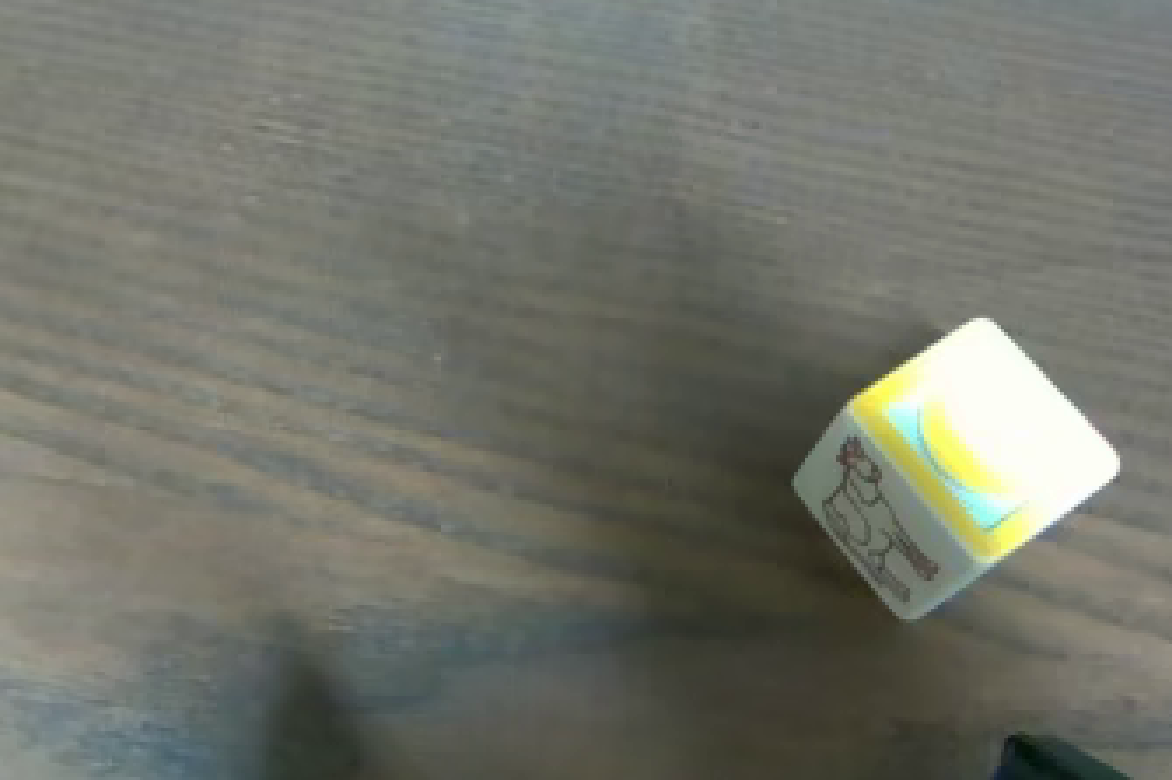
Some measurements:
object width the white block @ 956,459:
4cm.
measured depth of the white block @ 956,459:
16cm.
